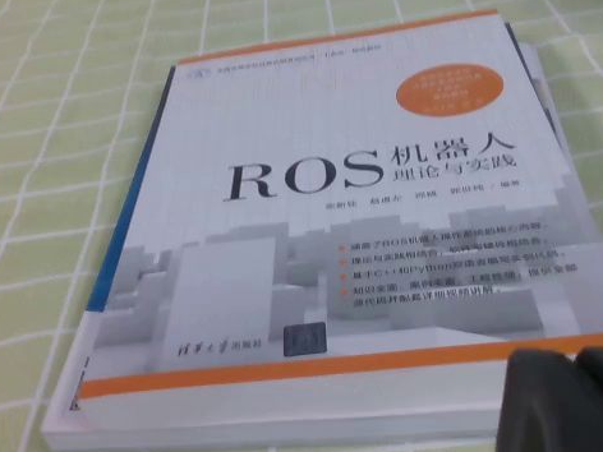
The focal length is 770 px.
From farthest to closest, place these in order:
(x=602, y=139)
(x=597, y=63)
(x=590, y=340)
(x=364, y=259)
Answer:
(x=597, y=63)
(x=602, y=139)
(x=364, y=259)
(x=590, y=340)

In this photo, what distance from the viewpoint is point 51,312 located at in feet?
1.152

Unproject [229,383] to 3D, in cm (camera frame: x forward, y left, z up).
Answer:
(25.6, 2.4, -5.3)

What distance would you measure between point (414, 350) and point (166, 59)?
360 mm

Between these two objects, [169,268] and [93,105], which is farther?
[93,105]

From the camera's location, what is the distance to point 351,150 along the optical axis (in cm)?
35.6

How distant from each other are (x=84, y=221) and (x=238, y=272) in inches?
5.48

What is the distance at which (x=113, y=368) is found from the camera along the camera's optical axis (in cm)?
27.1

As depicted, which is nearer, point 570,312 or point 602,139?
point 570,312

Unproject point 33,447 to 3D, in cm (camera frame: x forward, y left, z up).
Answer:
(29.0, 10.2, -8.5)

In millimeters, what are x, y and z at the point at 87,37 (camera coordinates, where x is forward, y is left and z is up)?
(606, 168, 148)

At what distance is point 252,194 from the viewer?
1.117 ft

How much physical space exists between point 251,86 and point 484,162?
0.147 metres

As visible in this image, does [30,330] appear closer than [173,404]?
No

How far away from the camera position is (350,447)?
26.8cm

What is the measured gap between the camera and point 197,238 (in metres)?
0.323

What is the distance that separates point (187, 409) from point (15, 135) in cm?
30.0

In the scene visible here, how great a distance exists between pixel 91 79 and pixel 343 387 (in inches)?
14.41

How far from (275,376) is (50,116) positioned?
32.2 cm

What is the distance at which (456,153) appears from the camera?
1.113 feet

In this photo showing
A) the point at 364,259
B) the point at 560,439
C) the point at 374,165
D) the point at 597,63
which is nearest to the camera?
the point at 560,439

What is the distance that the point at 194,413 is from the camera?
264 mm

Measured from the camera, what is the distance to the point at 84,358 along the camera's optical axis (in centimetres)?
29.4
